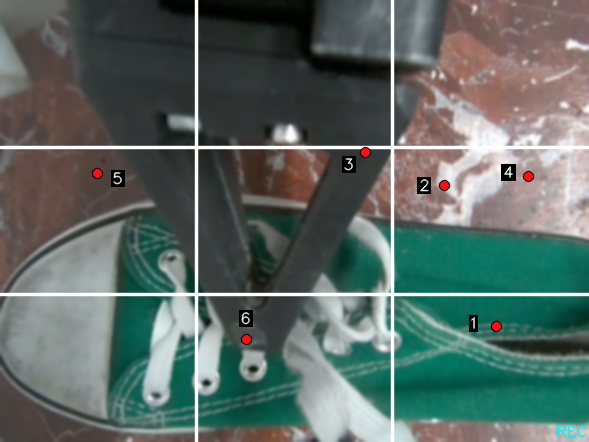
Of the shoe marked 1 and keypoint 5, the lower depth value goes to the shoe marked 1.
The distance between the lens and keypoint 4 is 16 cm.
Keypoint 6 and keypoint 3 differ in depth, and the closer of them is keypoint 3.
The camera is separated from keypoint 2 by 17 cm.
